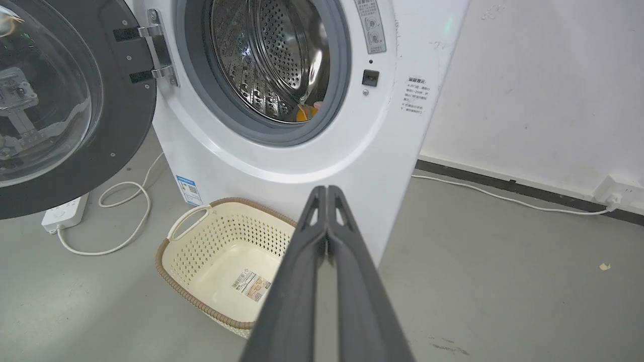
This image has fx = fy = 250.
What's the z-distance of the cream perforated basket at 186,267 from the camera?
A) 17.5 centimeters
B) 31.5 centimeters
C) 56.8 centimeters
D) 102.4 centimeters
C
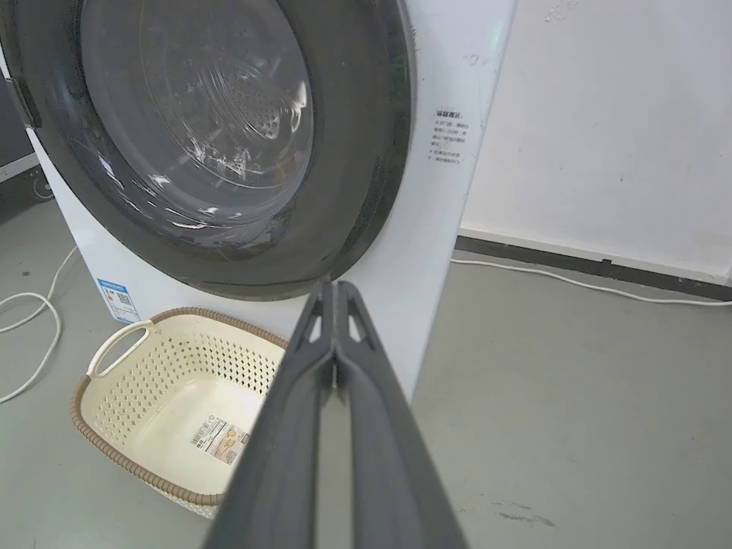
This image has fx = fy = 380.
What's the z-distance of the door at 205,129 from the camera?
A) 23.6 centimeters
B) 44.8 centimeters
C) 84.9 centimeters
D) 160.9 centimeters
B
